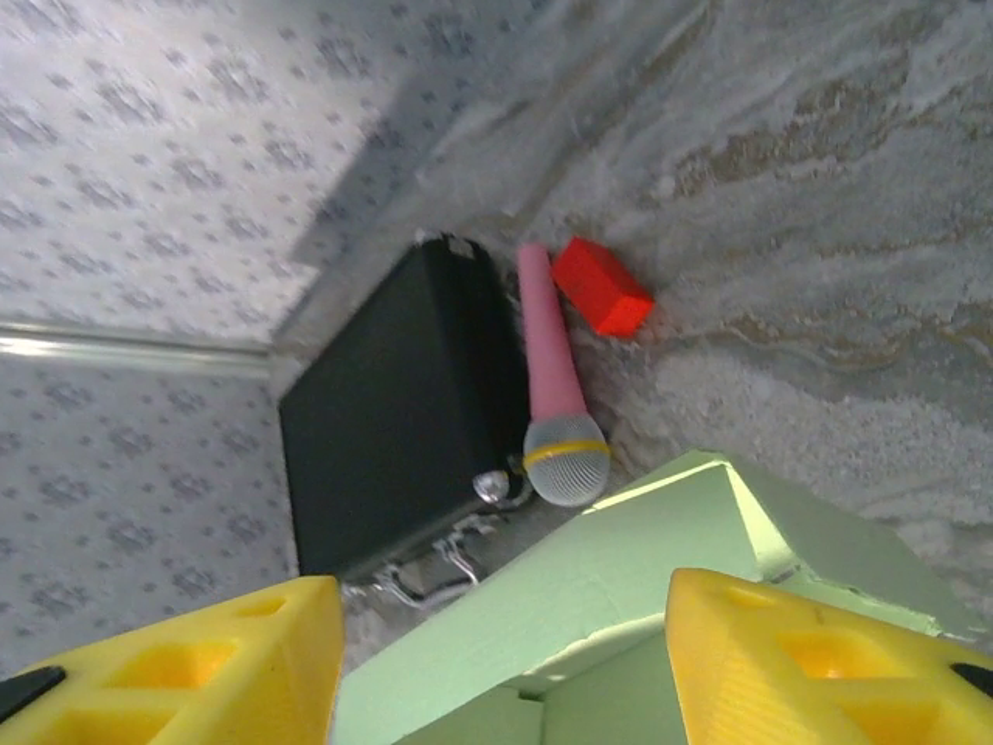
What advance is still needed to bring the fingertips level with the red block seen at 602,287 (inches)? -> 10.7 in
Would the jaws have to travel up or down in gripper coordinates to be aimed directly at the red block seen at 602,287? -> down
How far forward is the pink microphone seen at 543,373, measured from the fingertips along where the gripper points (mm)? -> 274 mm
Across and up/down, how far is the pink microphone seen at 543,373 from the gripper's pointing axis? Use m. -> right: 0.028 m; down: 0.090 m
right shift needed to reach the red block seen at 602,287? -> yes
